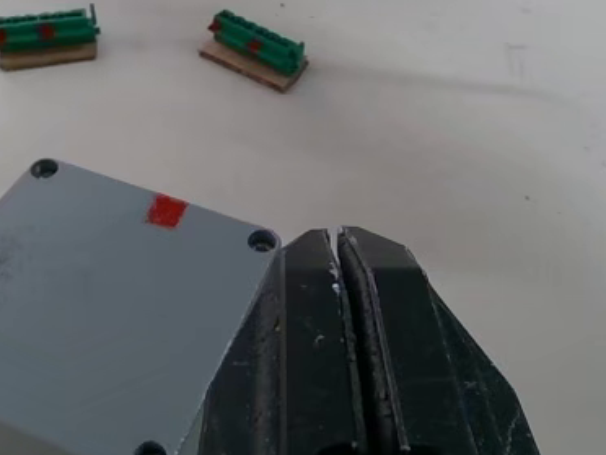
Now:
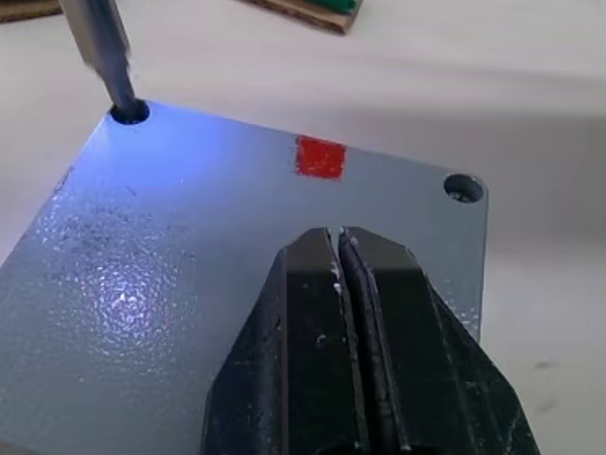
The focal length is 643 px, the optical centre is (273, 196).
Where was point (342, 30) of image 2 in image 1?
[283, 90]
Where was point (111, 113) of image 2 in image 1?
[31, 168]
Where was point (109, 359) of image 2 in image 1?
out of view
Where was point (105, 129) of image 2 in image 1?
[23, 180]
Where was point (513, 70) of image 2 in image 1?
[424, 132]
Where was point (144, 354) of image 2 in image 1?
[4, 339]
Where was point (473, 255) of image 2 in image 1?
[238, 292]
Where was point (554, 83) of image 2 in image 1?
[457, 146]
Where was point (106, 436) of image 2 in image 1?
out of view
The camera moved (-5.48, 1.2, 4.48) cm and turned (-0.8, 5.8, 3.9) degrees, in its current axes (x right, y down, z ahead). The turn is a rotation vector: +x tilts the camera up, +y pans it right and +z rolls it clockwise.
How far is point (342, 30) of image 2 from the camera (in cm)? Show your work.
Match in image 1: (283, 90)
Lens distortion: small
With the camera's turn undone = (283, 90) rotated by (0.8, -5.8, -3.9) degrees = (210, 82)
Parallax in x = 210 - 342 = -132 px
Pixels from centre = 210 - 273 = -63 px
Depth = (focal length * move right - pixels from centre * move ahead) / parallax = (643 * (-5.48) - (-63) * 4.48) / (-132) = (-3523.64 - (-282.24)) / (-132) = -3241.4 / (-132) = 24.6 cm
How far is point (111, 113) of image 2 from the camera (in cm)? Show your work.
Match in image 1: (31, 168)
Lens distortion: small
With the camera's turn undone = (31, 168) rotated by (0.8, -5.8, -3.9) degrees = (-48, 177)
Parallax in x = -48 - 111 = -159 px
Pixels from centre = -48 - 273 = -321 px
Depth = (focal length * move right - pixels from centre * move ahead) / parallax = (643 * (-5.48) - (-321) * 4.48) / (-159) = (-3523.64 - (-1438.08)) / (-159) = -2085.56 / (-159) = 13.1 cm
